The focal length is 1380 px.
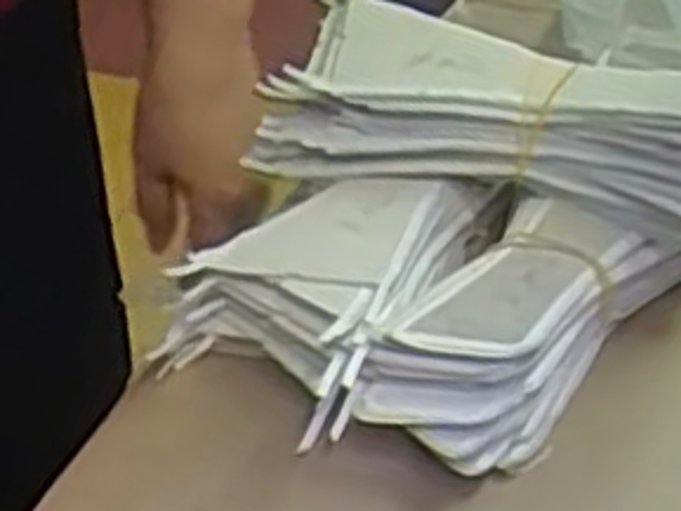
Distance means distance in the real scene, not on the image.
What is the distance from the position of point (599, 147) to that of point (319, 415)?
13.7 cm

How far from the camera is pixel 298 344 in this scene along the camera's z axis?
44.5 centimetres

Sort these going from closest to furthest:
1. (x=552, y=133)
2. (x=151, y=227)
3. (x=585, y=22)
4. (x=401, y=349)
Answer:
(x=401, y=349), (x=552, y=133), (x=585, y=22), (x=151, y=227)

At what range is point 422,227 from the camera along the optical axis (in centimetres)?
48.1

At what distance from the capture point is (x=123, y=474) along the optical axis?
1.421 ft

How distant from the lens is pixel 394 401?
0.420m

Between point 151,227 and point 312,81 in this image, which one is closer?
point 312,81

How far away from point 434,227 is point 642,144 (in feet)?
0.256

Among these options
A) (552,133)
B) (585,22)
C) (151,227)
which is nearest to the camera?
(552,133)

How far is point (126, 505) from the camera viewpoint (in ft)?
1.378

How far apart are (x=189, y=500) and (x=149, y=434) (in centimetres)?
3.5

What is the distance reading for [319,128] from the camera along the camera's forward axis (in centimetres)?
50.7

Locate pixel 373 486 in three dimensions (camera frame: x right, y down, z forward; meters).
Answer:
(0.010, 0.072, 0.429)

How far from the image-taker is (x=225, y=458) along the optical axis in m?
0.441

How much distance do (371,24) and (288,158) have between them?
6.2 centimetres

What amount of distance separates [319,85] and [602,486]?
0.579ft

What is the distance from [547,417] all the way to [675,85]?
0.404 feet

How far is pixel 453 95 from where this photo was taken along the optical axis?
1.600 feet

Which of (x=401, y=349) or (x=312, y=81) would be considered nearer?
(x=401, y=349)

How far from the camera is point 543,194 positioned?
19.21 inches

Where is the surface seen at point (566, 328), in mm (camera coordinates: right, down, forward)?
(73, 23, 443)

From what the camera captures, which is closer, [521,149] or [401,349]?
[401,349]

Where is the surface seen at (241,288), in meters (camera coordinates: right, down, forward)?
(-0.032, 0.011, 0.460)
